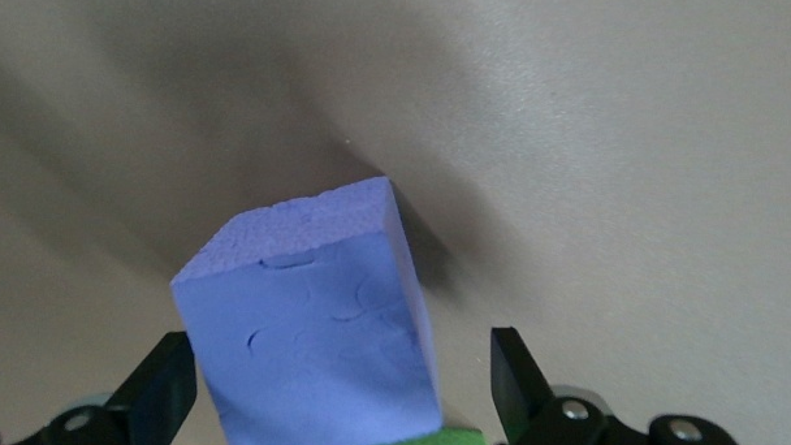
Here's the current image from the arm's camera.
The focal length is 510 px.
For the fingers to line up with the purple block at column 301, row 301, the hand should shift 0.8 cm left.
